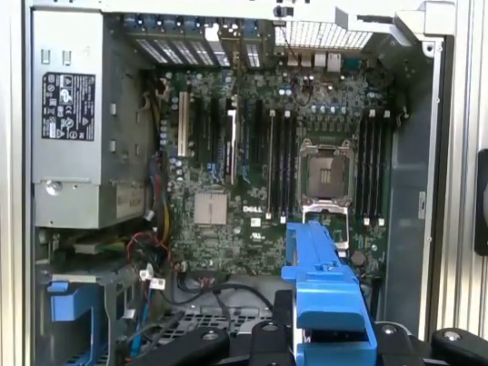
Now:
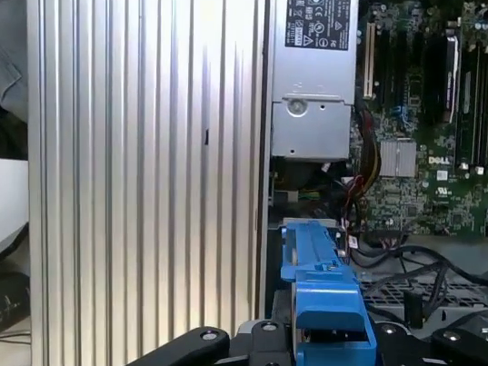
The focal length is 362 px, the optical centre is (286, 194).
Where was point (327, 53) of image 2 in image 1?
[77, 143]
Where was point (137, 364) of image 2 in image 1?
on the gripper
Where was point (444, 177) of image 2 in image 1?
[258, 224]
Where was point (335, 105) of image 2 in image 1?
[86, 186]
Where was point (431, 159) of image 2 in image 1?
[245, 208]
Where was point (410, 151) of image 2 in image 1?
[221, 202]
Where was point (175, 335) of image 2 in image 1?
hidden
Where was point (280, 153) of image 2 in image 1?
[41, 223]
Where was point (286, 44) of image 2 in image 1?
[42, 137]
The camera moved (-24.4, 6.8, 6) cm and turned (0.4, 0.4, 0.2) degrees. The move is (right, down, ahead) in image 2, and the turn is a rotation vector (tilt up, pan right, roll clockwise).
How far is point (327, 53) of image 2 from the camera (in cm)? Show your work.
In image 1: (77, 143)
Lens distortion: small
Corrected for the turn = (77, 143) rotated by (-0.4, -0.4, -0.2) degrees = (74, 146)
Disparity in x = 74 - 327 = -253 px
Pixels from centre = 74 - 286 = -212 px
Depth = (focal length · move right - pixels from centre · move ahead) / disparity = (362 · (-24.4) - (-212) · 6) / (-253) = (-8832.8 - (-1272)) / (-253) = -7560.8 / (-253) = 29.9 cm
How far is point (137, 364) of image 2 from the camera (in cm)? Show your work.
In image 1: it moves with the camera, so can't triangulate
Estimated depth ≈ 9.1 cm
